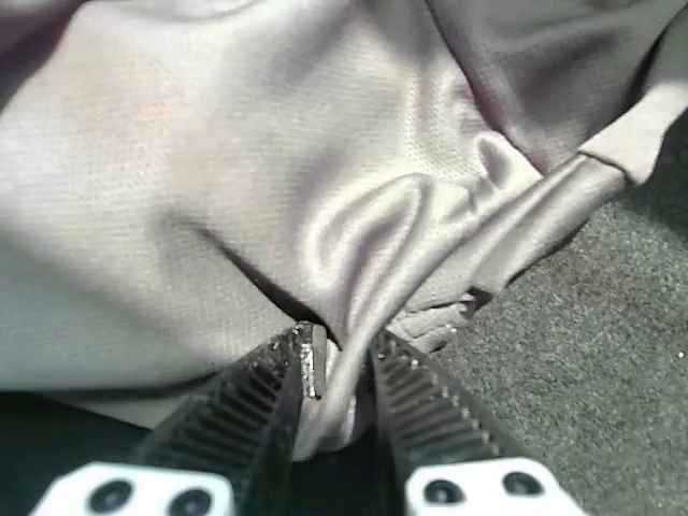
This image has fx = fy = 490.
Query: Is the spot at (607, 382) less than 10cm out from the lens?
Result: No.
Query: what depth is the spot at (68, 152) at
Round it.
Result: 13cm.
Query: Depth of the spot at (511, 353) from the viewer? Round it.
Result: 14cm.
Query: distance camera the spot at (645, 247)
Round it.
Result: 15cm.
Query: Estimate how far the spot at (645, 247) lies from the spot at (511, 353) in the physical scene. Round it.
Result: 5cm.
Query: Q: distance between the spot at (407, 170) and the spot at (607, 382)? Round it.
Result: 9cm.
